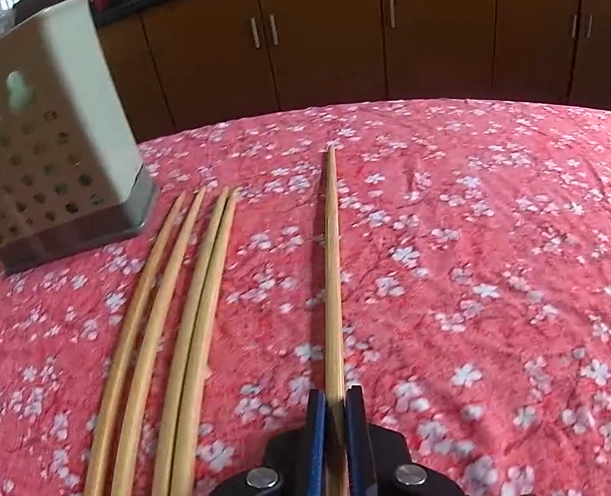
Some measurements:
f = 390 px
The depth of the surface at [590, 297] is 139mm.
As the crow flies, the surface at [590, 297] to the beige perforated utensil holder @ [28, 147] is 288mm.
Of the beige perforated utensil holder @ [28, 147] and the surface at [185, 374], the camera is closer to the surface at [185, 374].
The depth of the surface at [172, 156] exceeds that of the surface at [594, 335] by 161mm.
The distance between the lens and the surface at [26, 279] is 214mm.
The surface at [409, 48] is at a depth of 1174mm.
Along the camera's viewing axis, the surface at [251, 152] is 266mm out.
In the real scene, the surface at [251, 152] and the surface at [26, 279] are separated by 179mm, point to point.
